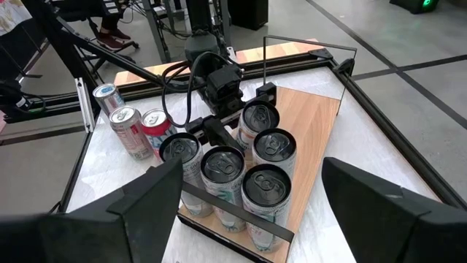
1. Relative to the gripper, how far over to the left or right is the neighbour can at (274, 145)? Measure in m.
right: 0.043
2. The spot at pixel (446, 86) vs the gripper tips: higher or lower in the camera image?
higher
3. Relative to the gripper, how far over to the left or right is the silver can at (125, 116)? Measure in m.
left: 0.230
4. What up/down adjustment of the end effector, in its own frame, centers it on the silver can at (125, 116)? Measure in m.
down: 0.087
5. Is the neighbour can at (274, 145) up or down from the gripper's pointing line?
down
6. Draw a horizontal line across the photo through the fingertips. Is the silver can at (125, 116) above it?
yes
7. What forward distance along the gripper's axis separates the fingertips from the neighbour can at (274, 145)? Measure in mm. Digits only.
182
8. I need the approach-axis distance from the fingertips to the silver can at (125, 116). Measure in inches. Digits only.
14.4
